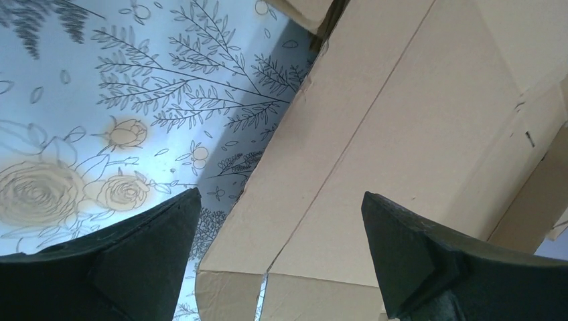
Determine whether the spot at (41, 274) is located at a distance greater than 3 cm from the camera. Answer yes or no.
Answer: Yes
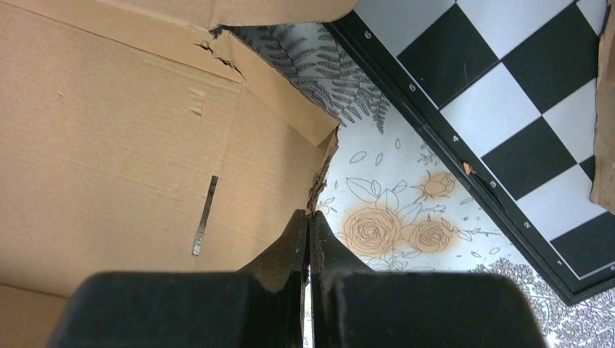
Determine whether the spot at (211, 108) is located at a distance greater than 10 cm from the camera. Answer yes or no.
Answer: Yes
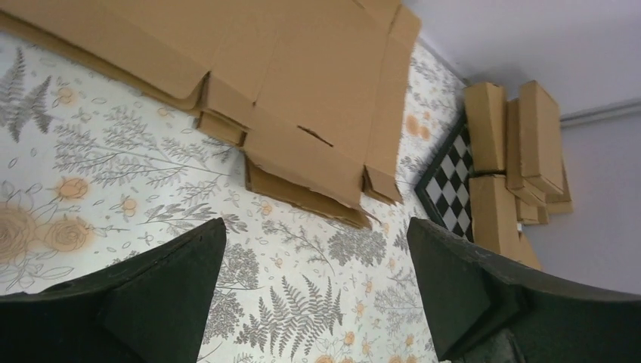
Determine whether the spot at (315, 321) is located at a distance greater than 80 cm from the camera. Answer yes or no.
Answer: No
